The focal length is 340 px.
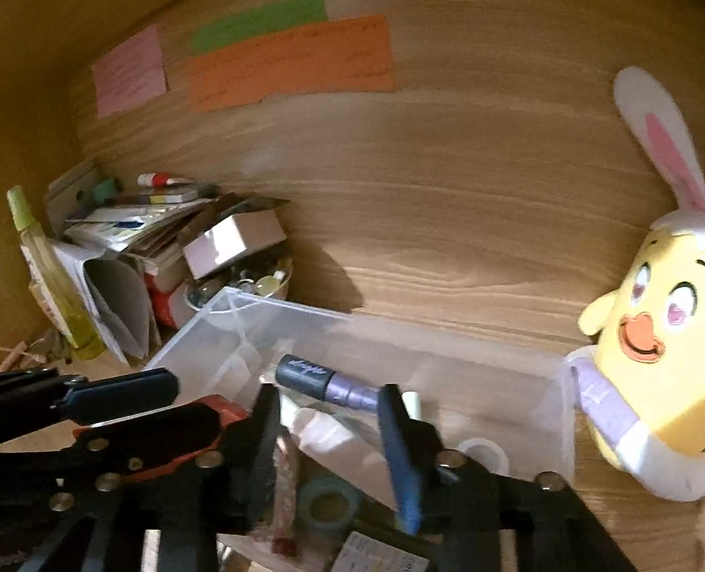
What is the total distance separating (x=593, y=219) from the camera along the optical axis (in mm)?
224

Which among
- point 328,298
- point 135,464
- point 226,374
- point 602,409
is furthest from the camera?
point 328,298

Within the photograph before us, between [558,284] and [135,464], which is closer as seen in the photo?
[135,464]

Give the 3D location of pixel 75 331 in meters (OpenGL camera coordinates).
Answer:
(-0.312, -0.045, -0.290)

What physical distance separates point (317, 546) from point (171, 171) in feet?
1.302

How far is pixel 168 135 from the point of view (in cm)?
31.9

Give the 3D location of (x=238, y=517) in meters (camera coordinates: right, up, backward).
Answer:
(-0.025, -0.051, -0.060)

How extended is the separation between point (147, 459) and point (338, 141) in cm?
26.4

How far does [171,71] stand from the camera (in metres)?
0.270

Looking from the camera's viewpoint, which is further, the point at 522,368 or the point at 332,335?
the point at 332,335

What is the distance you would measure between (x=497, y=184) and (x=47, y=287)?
17.31 inches

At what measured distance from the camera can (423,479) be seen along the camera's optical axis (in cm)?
7.1

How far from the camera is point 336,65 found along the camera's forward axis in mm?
233

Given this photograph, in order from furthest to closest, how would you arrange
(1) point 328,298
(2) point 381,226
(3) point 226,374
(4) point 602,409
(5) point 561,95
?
(1) point 328,298
(2) point 381,226
(3) point 226,374
(5) point 561,95
(4) point 602,409

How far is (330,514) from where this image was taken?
16.5 centimetres

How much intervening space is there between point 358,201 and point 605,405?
24.9cm

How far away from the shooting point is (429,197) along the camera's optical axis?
0.273 m

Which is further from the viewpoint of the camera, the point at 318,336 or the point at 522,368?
the point at 318,336

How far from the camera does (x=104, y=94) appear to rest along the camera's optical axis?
303 mm

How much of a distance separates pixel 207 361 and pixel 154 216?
138 mm

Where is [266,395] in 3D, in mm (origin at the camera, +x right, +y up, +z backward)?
(-29, -37, -109)

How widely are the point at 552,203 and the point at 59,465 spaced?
12.56 inches

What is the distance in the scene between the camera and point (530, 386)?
0.199 m
